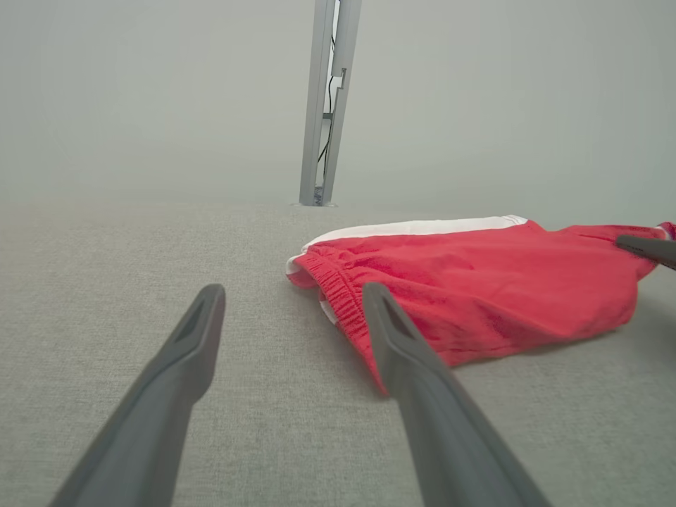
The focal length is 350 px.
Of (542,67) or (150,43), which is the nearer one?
(150,43)

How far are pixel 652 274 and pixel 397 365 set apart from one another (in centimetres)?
43.5

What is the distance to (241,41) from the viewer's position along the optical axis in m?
0.58

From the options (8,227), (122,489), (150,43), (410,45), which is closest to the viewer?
(122,489)

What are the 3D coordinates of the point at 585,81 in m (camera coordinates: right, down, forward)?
(0.465, -0.325, 0.699)

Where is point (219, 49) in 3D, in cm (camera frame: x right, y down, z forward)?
(-20.2, -34.8, 57.8)

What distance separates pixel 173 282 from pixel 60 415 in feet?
0.39

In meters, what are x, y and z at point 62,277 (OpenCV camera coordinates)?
(-0.215, 0.018, 0.244)

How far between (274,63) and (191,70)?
146 mm

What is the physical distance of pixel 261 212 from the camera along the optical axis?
1.329 feet

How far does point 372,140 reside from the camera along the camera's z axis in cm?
71.2

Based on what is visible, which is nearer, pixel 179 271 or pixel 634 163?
pixel 179 271

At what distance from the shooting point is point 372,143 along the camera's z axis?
715mm

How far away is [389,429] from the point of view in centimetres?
18.2

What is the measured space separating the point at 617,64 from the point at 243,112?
702mm

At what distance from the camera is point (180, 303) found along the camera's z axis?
0.772 feet

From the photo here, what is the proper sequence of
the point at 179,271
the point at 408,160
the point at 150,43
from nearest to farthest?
the point at 179,271 → the point at 150,43 → the point at 408,160

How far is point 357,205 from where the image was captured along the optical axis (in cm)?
78.4

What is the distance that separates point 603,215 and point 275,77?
80.8cm

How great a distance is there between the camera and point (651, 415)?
21.9 centimetres

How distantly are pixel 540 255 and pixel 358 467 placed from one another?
23.5 cm

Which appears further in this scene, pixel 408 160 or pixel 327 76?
pixel 408 160

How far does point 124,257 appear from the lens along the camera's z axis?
0.908 feet
